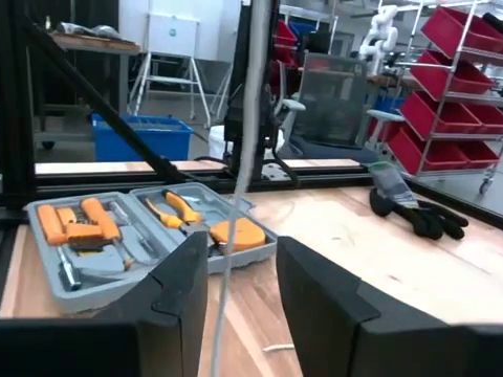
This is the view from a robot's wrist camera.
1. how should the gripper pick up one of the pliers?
By the handles, keeping clear of the jaws
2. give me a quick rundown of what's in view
A wooden workbench holds an open grey tool case with orange-handled tools, and a pair of dark gloves lies further along it. A pale cord hangs down in front of the camera, between the dark gripper fingers. Behind the bench are a rack of red bins, an office chair, a blue bin and a whiteboard on a stand.
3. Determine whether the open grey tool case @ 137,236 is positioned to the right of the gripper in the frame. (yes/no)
No
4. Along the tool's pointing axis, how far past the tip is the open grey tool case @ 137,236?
10 in
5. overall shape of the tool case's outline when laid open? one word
Rectangular
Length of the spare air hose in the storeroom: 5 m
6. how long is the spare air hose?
5 m
